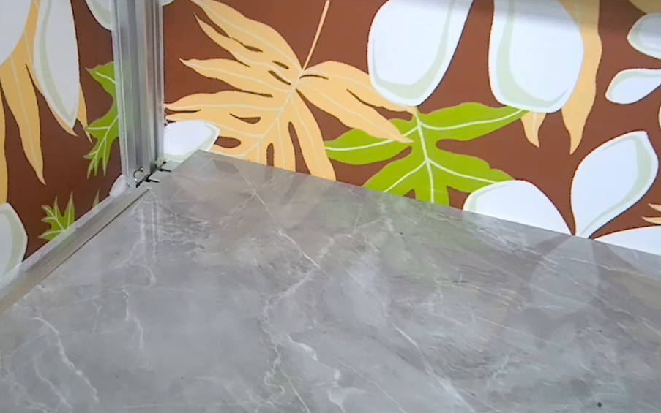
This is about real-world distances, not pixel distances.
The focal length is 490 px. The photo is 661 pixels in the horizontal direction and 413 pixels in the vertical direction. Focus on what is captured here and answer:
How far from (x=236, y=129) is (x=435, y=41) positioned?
0.219 m

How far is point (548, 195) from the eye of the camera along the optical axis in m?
0.515

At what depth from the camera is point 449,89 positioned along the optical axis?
49.2 centimetres

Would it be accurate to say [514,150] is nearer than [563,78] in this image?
No

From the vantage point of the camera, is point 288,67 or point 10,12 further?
point 288,67

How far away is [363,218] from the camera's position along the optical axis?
48.2cm

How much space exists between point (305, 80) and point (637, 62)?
0.948 feet

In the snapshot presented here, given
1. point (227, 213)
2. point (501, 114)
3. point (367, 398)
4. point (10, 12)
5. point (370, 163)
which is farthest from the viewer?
point (370, 163)

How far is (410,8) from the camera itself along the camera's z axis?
47.0 cm

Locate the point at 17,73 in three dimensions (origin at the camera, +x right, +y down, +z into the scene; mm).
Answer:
(-245, -96, 367)

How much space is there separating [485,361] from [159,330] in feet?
0.717

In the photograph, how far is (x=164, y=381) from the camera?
10.86 inches

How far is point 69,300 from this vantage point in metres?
0.318

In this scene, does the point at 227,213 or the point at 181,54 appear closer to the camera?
the point at 227,213

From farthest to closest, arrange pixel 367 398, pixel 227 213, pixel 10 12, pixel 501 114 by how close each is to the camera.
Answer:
pixel 501 114, pixel 227 213, pixel 10 12, pixel 367 398

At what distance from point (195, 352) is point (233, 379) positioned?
0.031 meters

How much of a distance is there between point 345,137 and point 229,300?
0.787 feet

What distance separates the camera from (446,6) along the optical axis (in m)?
0.465

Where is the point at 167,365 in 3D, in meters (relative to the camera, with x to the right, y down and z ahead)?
(-0.101, 0.091, 0.287)

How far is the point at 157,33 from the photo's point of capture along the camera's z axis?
1.680 ft

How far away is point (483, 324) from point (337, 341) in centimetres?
11.5

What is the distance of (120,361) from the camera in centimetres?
28.2

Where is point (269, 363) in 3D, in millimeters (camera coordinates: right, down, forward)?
(-40, 93, 301)
